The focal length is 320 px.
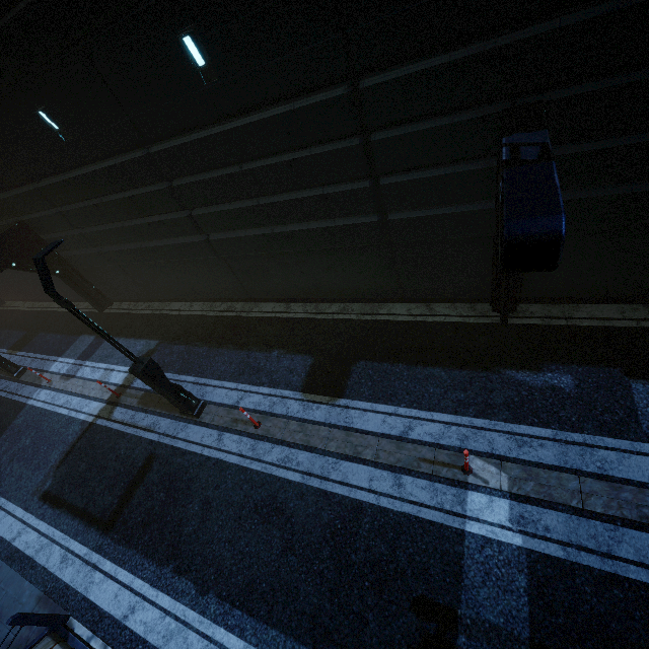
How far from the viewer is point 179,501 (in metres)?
8.18

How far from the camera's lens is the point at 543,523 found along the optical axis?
18.6ft

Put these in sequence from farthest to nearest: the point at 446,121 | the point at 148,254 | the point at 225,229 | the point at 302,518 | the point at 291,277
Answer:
the point at 148,254
the point at 291,277
the point at 225,229
the point at 302,518
the point at 446,121

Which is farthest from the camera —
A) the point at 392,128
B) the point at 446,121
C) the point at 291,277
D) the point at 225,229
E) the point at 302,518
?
the point at 291,277

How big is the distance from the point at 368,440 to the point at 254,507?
3054 millimetres

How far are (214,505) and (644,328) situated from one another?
35.3 ft

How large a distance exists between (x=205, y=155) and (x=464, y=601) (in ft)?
35.3

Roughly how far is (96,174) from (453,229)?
1062cm

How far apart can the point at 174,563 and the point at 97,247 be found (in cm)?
1225

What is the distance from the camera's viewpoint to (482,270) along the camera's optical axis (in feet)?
28.0

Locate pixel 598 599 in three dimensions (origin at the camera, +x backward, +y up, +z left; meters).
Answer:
(-4.89, -4.15, -4.13)

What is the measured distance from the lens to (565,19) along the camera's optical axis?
468 centimetres

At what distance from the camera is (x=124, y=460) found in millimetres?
9633

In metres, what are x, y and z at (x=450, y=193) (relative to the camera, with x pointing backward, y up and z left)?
(-7.04, 2.85, -2.74)

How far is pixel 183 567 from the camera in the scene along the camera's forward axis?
7117 mm

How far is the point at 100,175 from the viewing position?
9.99 meters

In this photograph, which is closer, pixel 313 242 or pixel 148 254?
pixel 313 242

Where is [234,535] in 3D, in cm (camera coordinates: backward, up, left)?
(-720, -469, 199)

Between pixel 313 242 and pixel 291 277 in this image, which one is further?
pixel 291 277

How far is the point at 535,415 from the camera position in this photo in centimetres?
684

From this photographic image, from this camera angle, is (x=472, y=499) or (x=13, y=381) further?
(x=13, y=381)

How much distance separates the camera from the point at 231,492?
7.90 meters

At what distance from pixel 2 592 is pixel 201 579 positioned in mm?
5750
